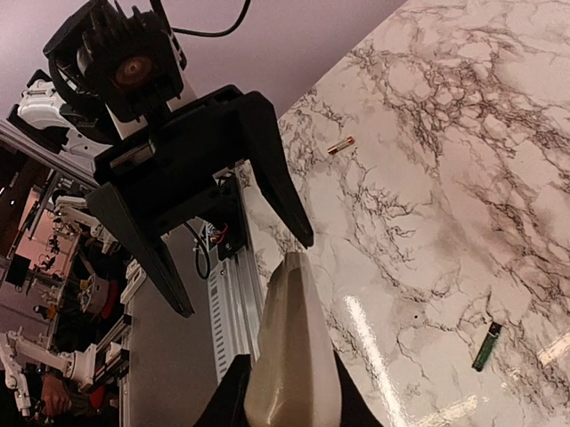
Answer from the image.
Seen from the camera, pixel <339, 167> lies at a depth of forty-three centimetres.
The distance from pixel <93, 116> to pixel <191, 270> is forty-four centimetres.
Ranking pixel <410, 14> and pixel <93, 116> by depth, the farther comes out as pixel <410, 14>.
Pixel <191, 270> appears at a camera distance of sixty-one centimetres.
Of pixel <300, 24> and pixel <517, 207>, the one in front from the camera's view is pixel <517, 207>.
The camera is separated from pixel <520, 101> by twenty-six centimetres.
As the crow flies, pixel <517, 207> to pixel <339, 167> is twenty-five centimetres.
